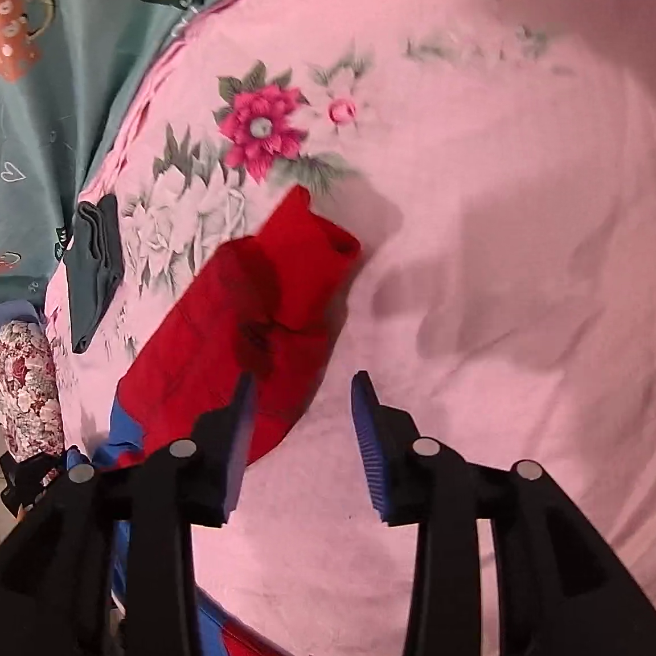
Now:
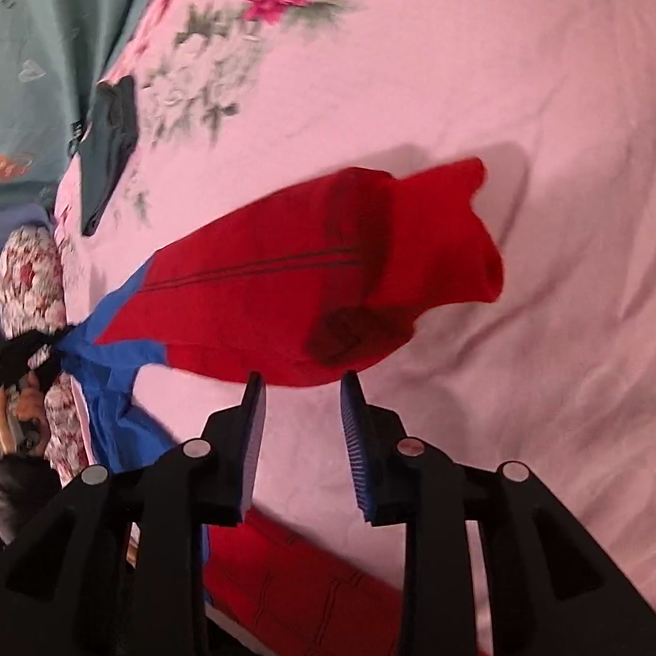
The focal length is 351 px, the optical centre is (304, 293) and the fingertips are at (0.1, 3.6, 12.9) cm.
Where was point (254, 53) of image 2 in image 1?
[239, 216]
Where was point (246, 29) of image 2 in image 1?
[229, 179]
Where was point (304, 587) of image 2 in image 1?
out of view
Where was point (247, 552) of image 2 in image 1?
out of view
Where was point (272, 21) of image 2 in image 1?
[258, 177]
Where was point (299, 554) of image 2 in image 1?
out of view
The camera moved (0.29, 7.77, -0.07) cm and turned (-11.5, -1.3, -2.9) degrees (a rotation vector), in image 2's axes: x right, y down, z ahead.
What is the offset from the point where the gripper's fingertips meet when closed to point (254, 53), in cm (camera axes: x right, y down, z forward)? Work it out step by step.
Match in image 1: (239, 216)
Lens distortion: too large to triangulate
Depth ~ 20.5 cm
Right of the camera ~ -3.6 cm
Down from the camera ~ -17.0 cm
Offset = (right, down, depth) - fingertips = (-3.6, -17.0, 20.5) - (0.1, 3.6, 12.9) = (-3.7, -20.6, 7.6) cm
Would closing now pinch that exact spot? no
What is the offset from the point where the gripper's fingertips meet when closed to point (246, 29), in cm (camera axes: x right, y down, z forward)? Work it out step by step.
Match in image 1: (229, 179)
Lens distortion: too large to triangulate
Depth ~ 21.1 cm
Right of the camera ~ -4.5 cm
Down from the camera ~ -20.4 cm
Offset = (right, down, depth) - fingertips = (-4.5, -20.4, 21.1) - (0.1, 3.6, 12.9) = (-4.6, -24.0, 8.2) cm
Would closing now pinch that exact spot? no
